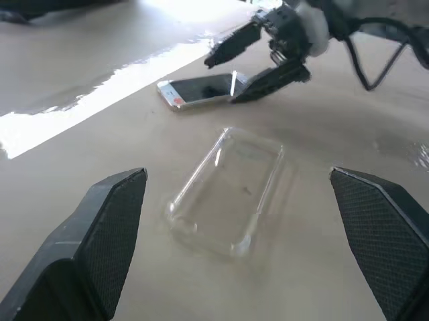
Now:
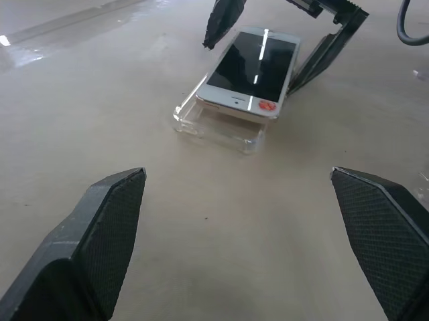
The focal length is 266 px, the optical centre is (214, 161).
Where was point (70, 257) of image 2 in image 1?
on the gripper
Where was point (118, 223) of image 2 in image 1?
on the gripper
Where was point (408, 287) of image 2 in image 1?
on the gripper
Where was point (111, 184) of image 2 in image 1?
on the gripper
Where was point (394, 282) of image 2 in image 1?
on the gripper
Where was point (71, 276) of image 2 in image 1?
on the gripper
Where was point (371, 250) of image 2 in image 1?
on the gripper
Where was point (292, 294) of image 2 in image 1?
out of view
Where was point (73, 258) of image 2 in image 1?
on the gripper
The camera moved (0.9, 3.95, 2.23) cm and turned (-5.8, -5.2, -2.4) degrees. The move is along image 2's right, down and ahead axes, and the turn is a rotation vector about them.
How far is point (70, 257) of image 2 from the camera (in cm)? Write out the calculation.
Match in image 1: it moves with the camera, so can't triangulate
Depth by eye: about 5.5 cm
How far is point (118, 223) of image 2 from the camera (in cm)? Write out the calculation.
Match in image 1: it moves with the camera, so can't triangulate
Depth by eye: about 7.4 cm
